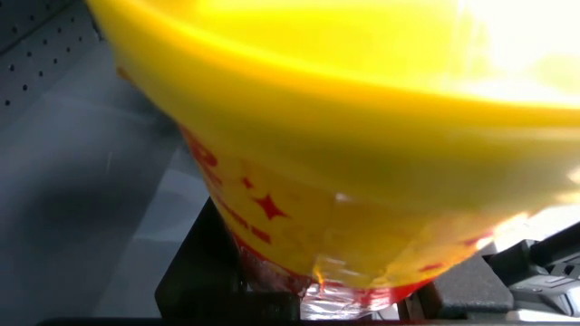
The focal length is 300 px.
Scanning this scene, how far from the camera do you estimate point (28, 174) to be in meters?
0.256

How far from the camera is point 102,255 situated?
229 millimetres

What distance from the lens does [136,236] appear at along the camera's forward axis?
24.4 centimetres

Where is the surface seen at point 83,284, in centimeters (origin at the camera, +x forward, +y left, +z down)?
(21.4, 15.0, 8.6)

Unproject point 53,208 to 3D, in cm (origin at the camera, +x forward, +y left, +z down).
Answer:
(24.4, 19.7, 3.5)

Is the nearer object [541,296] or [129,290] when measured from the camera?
[129,290]

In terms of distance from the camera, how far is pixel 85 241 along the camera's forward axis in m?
0.234

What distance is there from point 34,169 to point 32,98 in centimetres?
9.8

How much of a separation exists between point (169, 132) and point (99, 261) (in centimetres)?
14.6

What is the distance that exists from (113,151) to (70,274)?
121 mm

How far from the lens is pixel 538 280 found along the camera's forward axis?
37.7cm

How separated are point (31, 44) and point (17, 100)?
0.063 m

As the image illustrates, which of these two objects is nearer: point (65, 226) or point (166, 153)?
point (65, 226)

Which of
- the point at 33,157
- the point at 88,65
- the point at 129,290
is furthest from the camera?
the point at 88,65

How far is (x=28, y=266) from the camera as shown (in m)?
0.214

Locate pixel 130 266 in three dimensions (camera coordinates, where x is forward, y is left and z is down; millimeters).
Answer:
(229, 124, 78)

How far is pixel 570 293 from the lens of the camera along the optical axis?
0.450 metres

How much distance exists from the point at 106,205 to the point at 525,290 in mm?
537

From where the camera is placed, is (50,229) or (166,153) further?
(166,153)

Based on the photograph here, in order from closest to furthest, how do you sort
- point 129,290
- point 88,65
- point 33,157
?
point 129,290
point 33,157
point 88,65

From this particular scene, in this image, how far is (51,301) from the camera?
0.666ft

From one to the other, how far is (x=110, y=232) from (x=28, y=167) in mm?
100

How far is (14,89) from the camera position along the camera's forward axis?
0.973ft
